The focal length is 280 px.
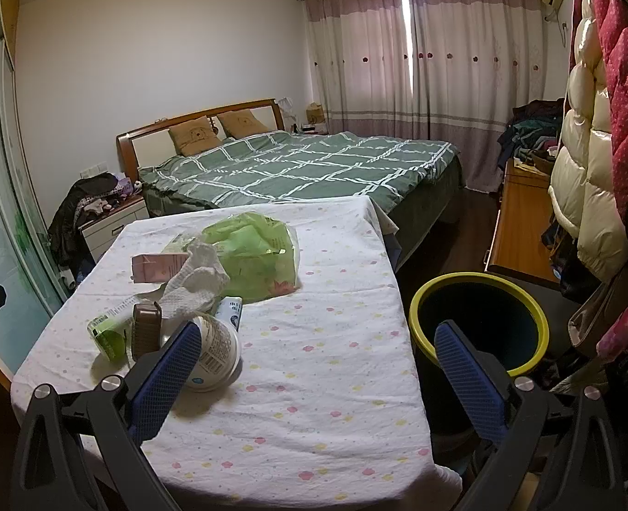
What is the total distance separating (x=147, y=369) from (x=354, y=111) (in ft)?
11.915

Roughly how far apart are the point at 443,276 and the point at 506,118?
9.117 ft

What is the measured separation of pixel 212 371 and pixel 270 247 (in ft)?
0.659

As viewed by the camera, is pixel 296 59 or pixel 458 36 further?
pixel 296 59

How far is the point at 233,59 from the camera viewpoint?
8.201 ft

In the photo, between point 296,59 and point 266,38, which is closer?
point 266,38

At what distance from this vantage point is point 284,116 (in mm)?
3246

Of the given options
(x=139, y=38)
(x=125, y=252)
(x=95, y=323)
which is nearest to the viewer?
(x=95, y=323)

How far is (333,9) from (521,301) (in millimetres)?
3869

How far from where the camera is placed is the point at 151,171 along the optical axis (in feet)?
6.836

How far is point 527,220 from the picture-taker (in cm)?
86.4

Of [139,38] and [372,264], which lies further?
[139,38]

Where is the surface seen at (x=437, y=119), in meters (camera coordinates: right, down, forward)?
(1.353, -1.469, 2.622)

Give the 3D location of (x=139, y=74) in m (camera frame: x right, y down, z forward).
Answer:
(-1.608, -1.634, 1.820)

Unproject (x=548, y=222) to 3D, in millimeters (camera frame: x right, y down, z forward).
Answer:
(938, -123, 840)

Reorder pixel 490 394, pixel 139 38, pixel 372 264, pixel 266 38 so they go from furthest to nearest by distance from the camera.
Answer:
pixel 266 38
pixel 139 38
pixel 372 264
pixel 490 394

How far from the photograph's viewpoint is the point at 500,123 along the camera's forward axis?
2.192 m

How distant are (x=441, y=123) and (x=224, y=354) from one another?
10.370ft

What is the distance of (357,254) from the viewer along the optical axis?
0.464m

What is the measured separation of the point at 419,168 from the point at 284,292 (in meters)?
1.275

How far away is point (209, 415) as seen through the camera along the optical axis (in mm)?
239

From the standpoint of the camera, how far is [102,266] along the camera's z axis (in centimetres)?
52.2

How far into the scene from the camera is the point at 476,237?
1978mm
